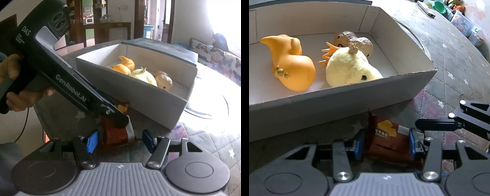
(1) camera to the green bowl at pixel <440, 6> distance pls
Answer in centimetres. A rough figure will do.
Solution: 187 centimeters
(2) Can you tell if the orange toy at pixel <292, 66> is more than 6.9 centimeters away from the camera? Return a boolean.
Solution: True
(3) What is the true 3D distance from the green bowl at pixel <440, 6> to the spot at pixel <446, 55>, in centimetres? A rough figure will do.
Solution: 218 centimeters
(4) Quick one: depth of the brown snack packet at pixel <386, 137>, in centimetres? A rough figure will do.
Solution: 14 centimeters
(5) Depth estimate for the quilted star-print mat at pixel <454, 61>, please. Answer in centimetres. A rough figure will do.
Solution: 38 centimeters
